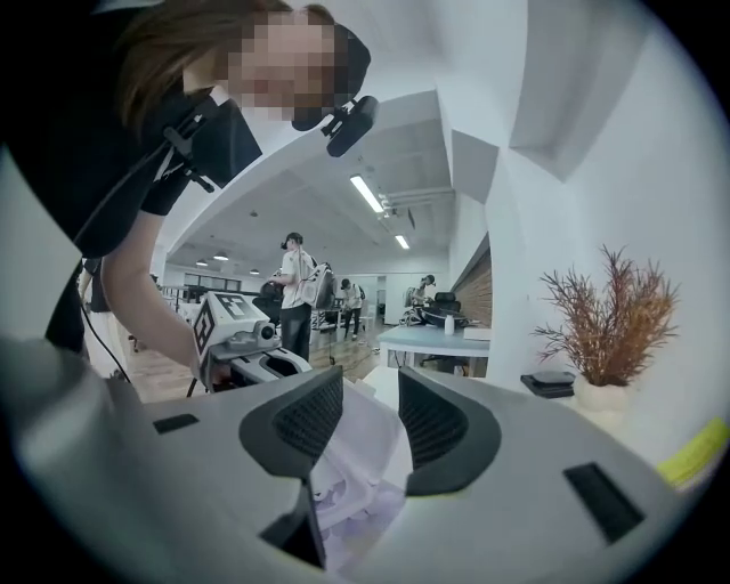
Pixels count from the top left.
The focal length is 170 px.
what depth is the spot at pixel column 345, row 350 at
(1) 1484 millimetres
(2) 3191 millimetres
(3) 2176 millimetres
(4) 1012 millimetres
(2)
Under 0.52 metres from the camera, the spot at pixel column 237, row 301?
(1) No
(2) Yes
(2)
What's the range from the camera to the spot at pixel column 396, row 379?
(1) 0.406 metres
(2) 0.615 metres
(1)
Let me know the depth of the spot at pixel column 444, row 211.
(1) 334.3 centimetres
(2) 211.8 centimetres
(1)
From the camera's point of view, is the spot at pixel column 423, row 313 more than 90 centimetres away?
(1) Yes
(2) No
(1)
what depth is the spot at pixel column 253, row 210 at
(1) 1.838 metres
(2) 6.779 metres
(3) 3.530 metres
(3)
